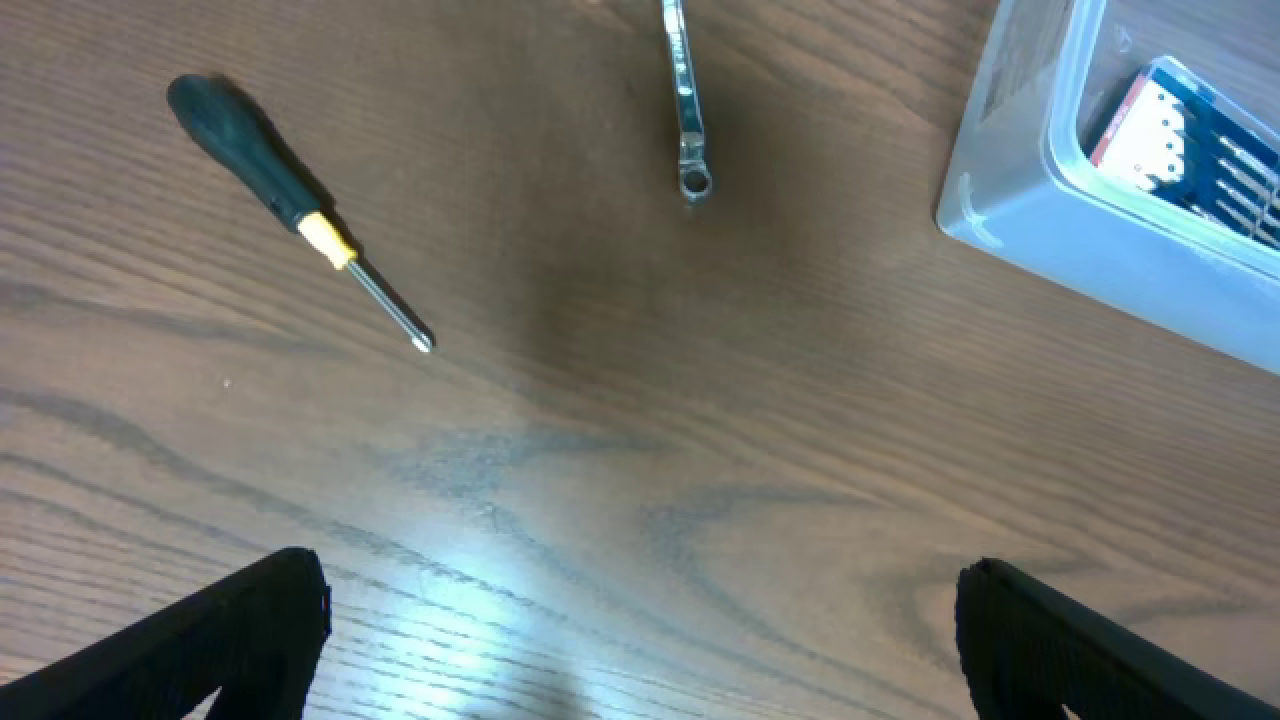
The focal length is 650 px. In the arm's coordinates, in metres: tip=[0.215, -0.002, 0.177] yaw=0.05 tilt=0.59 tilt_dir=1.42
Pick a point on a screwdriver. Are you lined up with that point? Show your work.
Screwdriver: pixel (215, 113)
Where the gripper would land: (582, 489)
Gap right in the image: about -0.154 m
Gap up in the image: about 0.151 m
Image right, in the arm's axes = (cos(yaw), sin(yaw)) = (cos(0.05), sin(0.05)) = (0.999, 0.050)
Image up, in the arm's axes = (-sin(yaw), cos(yaw)) = (-0.050, 0.999)
Move = gap right * image right + gap up * image up = -0.154 * (0.999, 0.050) + 0.151 * (-0.050, 0.999) = (-0.161, 0.143) m
Goal = tip + move = (0.215, -0.002) + (-0.161, 0.143) = (0.054, 0.141) m
Distance to move = sqrt((-0.161)^2 + 0.143^2) = 0.215 m
Lined up (within 0.02 m)? 0.215 >= 0.02, so no
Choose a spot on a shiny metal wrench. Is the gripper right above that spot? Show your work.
Shiny metal wrench: pixel (695, 177)
Where the gripper would land: (582, 489)
Gap right in the image: about 0.048 m
Gap up in the image: about 0.141 m
Image right, in the arm's axes = (cos(yaw), sin(yaw)) = (cos(0.05), sin(0.05)) = (0.999, 0.050)
Image up, in the arm's axes = (-sin(yaw), cos(yaw)) = (-0.050, 0.999)
Move = gap right * image right + gap up * image up = 0.048 * (0.999, 0.050) + 0.141 * (-0.050, 0.999) = (0.041, 0.143) m
Goal = tip + move = (0.215, -0.002) + (0.041, 0.143) = (0.256, 0.141) m
Distance to move = sqrt(0.041^2 + 0.143^2) = 0.149 m
Lined up (within 0.02 m)? 0.149 >= 0.02, so no
